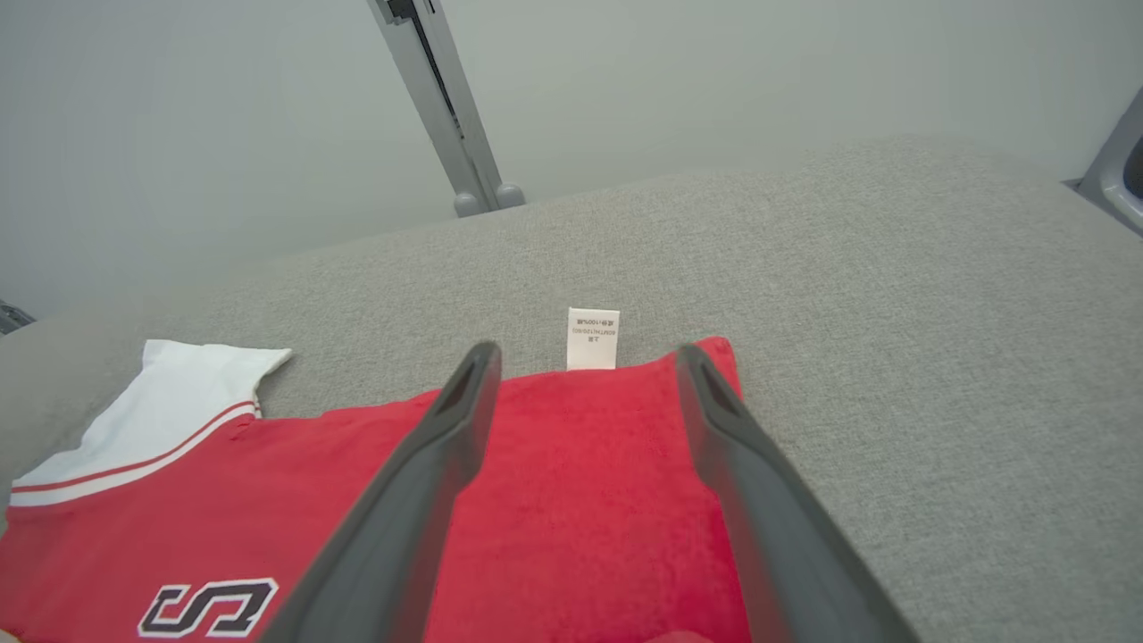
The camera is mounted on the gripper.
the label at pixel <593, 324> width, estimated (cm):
2.5
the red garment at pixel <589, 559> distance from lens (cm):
17.2
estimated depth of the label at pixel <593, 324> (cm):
22.9
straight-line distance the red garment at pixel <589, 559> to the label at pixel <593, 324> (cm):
10.8
